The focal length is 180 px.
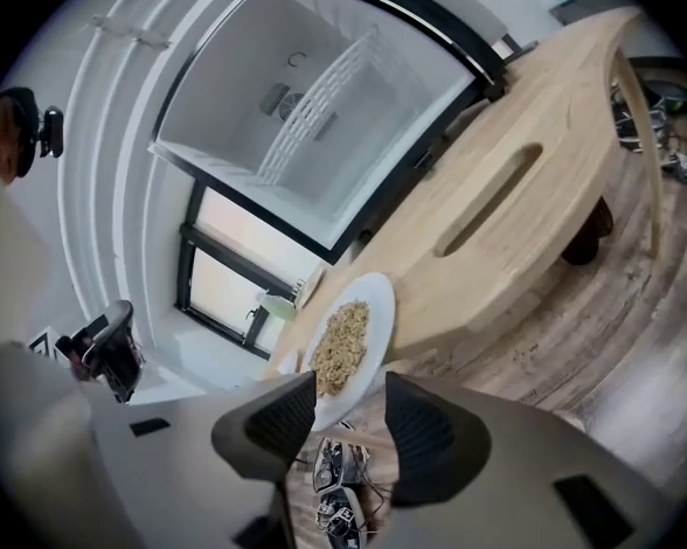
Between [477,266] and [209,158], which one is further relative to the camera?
[209,158]

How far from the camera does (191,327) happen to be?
140.1 cm

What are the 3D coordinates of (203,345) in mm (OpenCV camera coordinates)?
(-1347, 652, 1371)

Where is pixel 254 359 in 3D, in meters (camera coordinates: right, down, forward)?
(-0.922, 0.849, 1.583)

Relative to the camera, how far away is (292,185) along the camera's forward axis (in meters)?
0.429

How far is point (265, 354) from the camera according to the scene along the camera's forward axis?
1664 millimetres

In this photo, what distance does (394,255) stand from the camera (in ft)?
0.594

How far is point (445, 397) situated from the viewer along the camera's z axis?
56 mm

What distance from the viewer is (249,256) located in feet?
4.083

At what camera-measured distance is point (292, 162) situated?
404 mm

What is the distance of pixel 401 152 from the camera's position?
222mm

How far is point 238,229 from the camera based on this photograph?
1149mm

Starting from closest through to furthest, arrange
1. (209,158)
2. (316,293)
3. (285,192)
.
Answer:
(209,158) < (285,192) < (316,293)

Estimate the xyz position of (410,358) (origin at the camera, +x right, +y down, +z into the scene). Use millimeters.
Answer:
(40, 50, 95)

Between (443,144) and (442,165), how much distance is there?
5.7cm

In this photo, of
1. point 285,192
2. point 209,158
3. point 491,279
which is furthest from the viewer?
point 285,192

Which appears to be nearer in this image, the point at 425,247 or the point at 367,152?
the point at 425,247

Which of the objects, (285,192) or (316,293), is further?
(316,293)

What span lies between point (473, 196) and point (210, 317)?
2.070m

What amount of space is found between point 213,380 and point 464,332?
2434mm

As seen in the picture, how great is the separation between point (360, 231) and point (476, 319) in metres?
0.229

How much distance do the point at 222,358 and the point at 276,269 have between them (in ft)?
3.465

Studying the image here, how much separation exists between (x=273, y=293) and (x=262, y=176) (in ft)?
3.683
